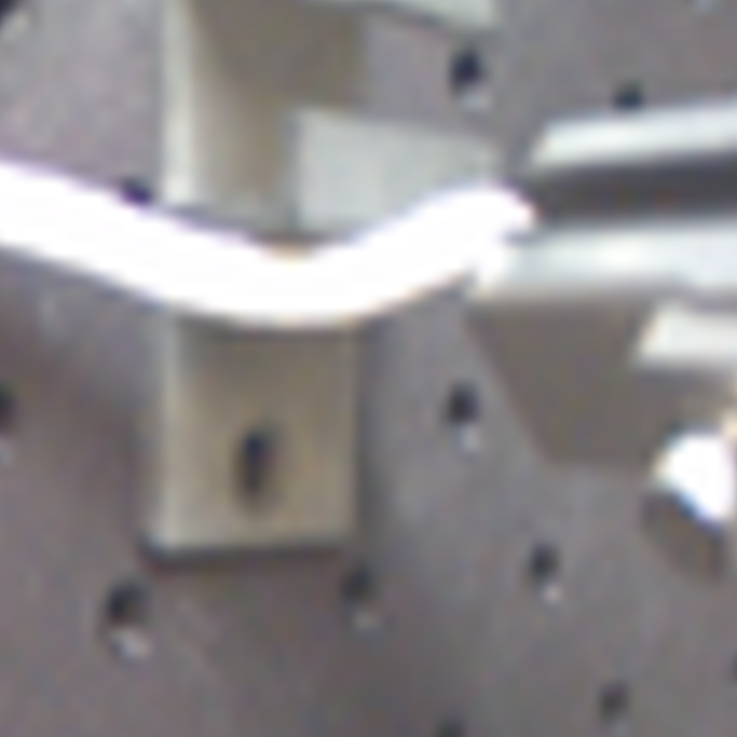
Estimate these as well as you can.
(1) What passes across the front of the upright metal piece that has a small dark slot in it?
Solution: A bright white, curved, cable-like strip passes across the front of it.
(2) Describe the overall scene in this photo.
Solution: This is a blurry close-up of a grey surface dotted with small dark holes. A bright white curved strip runs from the left edge over a slotted metal piece towards some grey, metallic-looking parts on the right.
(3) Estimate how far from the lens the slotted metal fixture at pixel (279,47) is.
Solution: 168 millimeters
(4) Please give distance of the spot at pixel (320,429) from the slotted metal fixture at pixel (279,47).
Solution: 35 millimeters
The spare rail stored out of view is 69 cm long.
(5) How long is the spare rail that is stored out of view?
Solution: 69 cm
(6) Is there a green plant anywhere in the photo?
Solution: No, there is no green plant in the photo.
